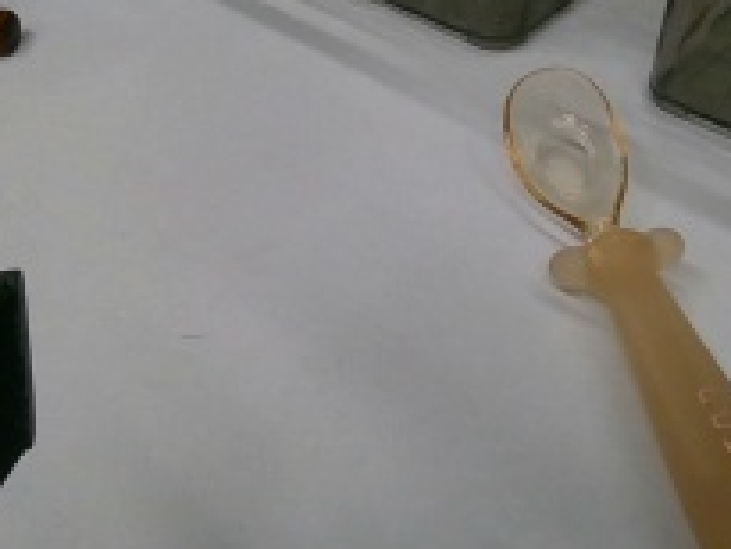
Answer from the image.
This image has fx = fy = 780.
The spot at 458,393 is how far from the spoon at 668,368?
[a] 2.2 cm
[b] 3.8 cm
[b]
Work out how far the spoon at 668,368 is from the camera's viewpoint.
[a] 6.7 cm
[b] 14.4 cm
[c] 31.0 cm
[b]
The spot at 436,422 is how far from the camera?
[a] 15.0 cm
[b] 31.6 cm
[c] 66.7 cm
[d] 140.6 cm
[a]
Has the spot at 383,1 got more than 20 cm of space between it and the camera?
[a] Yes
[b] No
[a]
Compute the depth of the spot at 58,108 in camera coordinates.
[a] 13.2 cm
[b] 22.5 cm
[b]
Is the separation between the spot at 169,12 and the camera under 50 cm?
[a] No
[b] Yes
[b]
